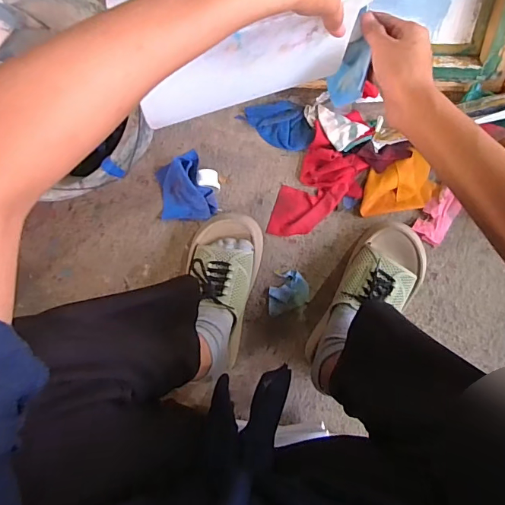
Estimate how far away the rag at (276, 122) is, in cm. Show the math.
Opposite edges: (238, 117), (305, 117)
Actual size ≈ 10.0 cm
Apparent size = 305 − 238 = 67 px
Focal length ≈ 420 px
Distance = focal length × actual size / apparent size = 420 × 10.0 / 67 = 62.7 cm
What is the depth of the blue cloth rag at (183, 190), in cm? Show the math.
Opposite edges: (190, 150), (190, 221)
Actual size ≈ 10.7 cm
Apparent size = 221 − 150 = 71 px
Distance = focal length × actual size / apparent size = 420 × 10.7 / 71 = 63.3 cm
